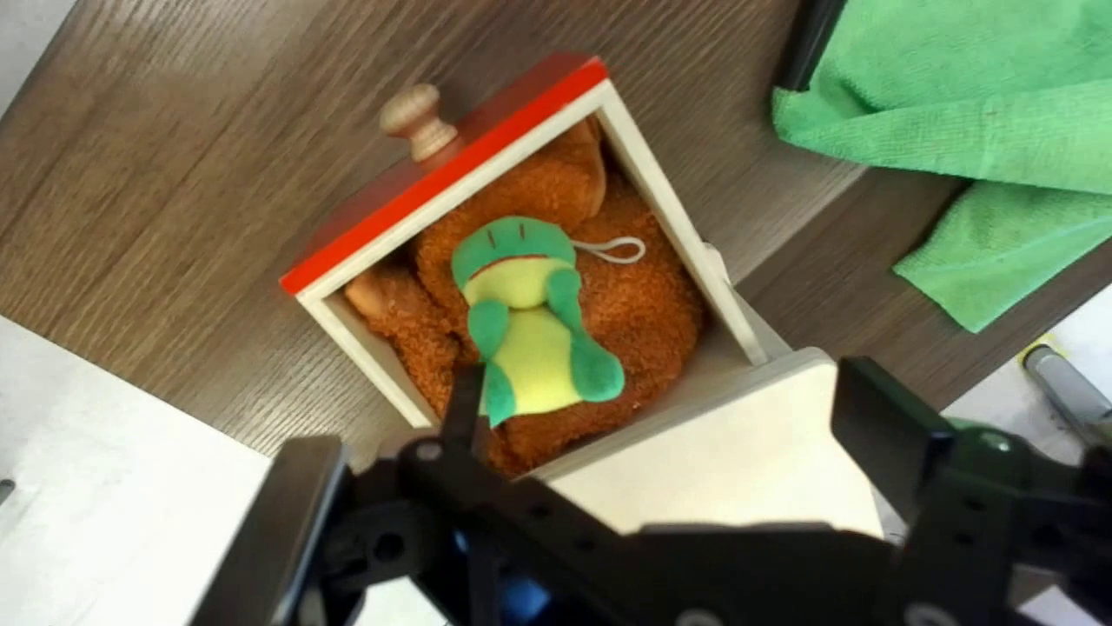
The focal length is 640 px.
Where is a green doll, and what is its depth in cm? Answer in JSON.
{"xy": [553, 370], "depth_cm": 17.5}
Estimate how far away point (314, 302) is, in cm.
19.1
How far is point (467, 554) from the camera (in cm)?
10.0
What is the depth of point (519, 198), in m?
0.211
